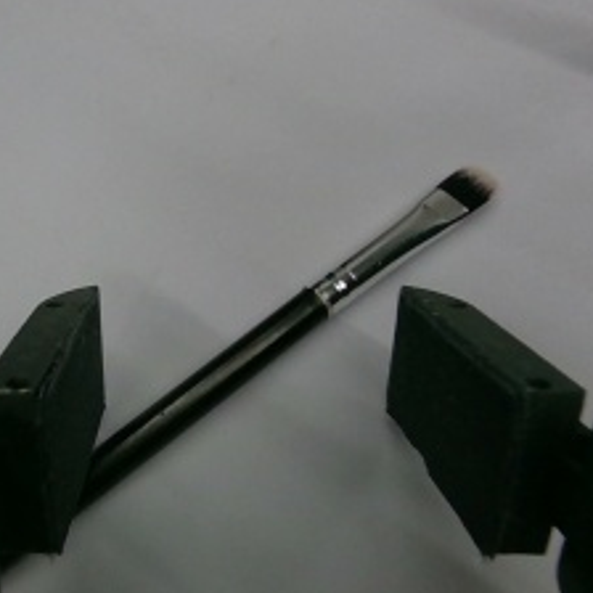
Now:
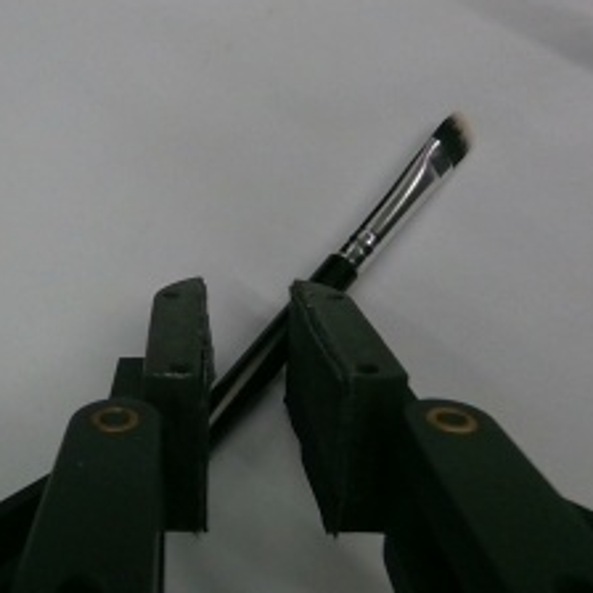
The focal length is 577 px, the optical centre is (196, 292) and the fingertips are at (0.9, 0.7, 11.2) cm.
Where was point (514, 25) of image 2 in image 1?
[526, 42]
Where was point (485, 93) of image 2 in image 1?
[501, 116]
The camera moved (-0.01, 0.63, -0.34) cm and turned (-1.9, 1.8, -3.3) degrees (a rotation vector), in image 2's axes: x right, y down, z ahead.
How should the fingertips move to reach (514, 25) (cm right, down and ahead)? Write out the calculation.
Same point in image 1: (526, 42)
Lens distortion: small
With the camera's turn undone = (526, 42) rotated by (1.9, -1.8, 3.3) degrees = (521, 43)
Parallax in y = 43 − 25 = 18 px
Pixels from centre = 43 − 292 = -249 px
Depth = (focal length × move down − pixels from centre × move ahead) ÷ parallax = (577 × 0.63 − (-249) × (-0.34)) ÷ 18 = (363.51 − 84.66) ÷ 18 = 278.85 ÷ 18 = 15.5 cm
Right of the camera = (x − centre x) × depth ÷ focal length = (514 − 196) × 15.5 ÷ 577 = 8.5 cm
Down from the camera = (y − centre y) × depth ÷ focal length = (25 − 292) × 15.5 ÷ 577 = -7.2 cm
Offset = (right, down, depth) − fingertips = (8.5, -7.2, 15.5) − (0.9, 0.7, 11.2) = (7.6, -7.9, 4.3) cm
Between the fingers? no
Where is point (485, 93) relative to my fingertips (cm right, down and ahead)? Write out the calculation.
Same point in image 1: (501, 116)
Lens distortion: small
With the camera's turn undone = (501, 116) rotated by (1.9, -1.8, 3.3) degrees = (491, 115)
Parallax in y = 115 − 93 = 22 px
Pixels from centre = 115 − 292 = -177 px
Depth = (focal length × move down − pixels from centre × move ahead) ÷ parallax = (577 × 0.63 − (-177) × (-0.34)) ÷ 22 = (363.51 − 60.18) ÷ 22 = 303.33 ÷ 22 = 13.8 cm
Right of the camera = (x − centre x) × depth ÷ focal length = (485 − 196) × 13.8 ÷ 577 = 6.9 cm
Down from the camera = (y − centre y) × depth ÷ focal length = (93 − 292) × 13.8 ÷ 577 = -4.8 cm
Offset = (right, down, depth) − fingertips = (6.9, -4.8, 13.8) − (0.9, 0.7, 11.2) = (6.0, -5.5, 2.6) cm
Between the fingers? no
